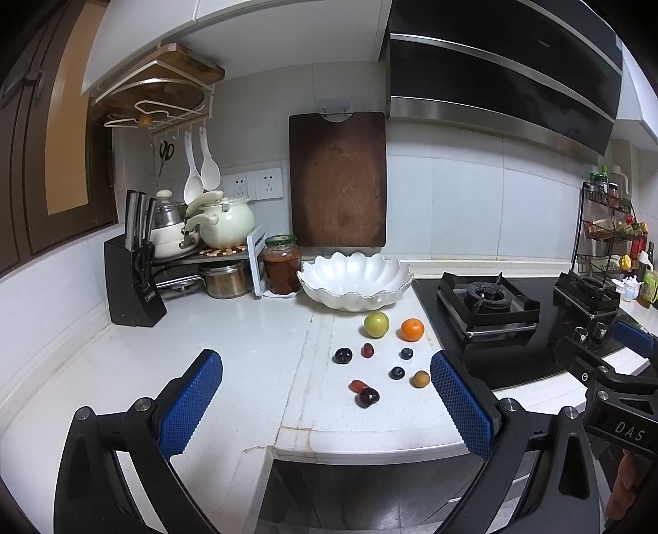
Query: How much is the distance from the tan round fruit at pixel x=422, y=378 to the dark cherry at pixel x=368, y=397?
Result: Approximately 3.4 in.
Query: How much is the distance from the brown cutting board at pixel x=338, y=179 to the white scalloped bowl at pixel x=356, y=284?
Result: Approximately 11.5 in.
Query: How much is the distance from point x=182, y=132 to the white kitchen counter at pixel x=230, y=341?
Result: Approximately 23.8 in.
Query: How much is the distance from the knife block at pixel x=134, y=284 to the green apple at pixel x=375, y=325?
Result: Approximately 21.4 in.
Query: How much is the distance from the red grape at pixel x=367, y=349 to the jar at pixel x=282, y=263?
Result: Approximately 12.4 in.
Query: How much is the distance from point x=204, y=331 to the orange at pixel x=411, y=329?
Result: Approximately 16.9 in.
